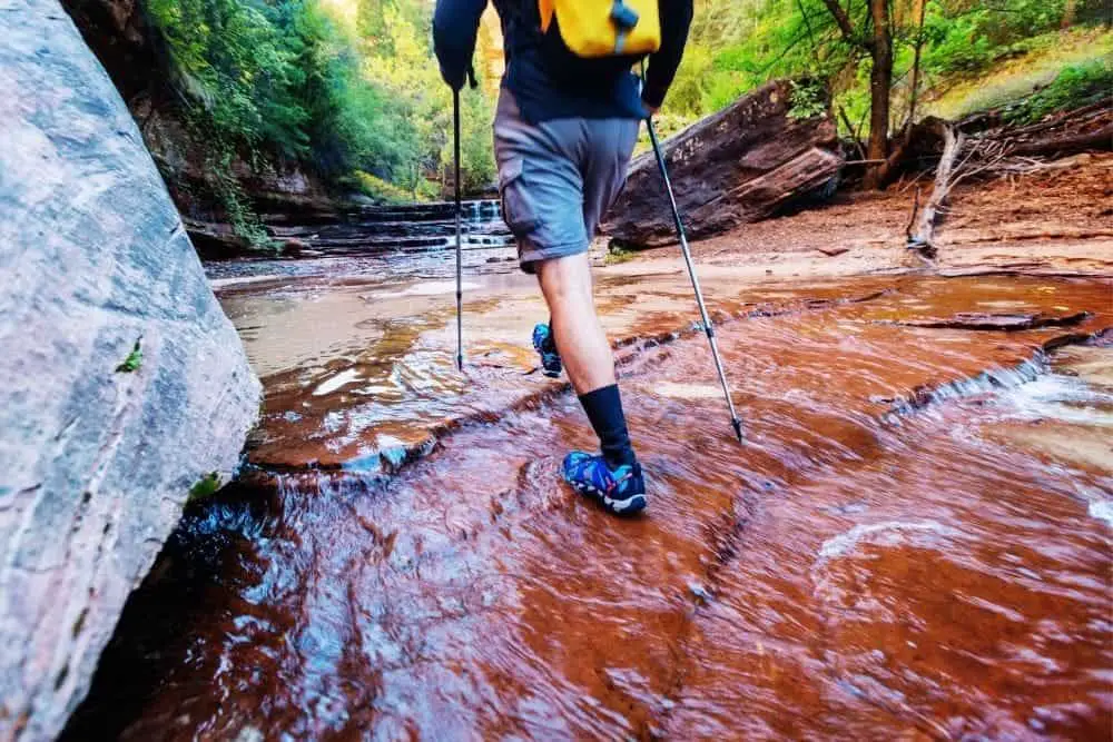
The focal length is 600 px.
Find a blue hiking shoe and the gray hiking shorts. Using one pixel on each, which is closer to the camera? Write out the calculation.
Blue hiking shoe: pixel (607, 483), depth: about 145.5 cm
Gray hiking shorts: pixel (559, 177), depth: about 162.4 cm
Depths: 145.5 < 162.4
Closer: blue hiking shoe
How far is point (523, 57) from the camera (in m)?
1.591
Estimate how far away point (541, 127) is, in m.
1.581
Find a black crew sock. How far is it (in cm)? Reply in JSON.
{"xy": [609, 424], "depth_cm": 151.2}
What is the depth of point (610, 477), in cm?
145.5
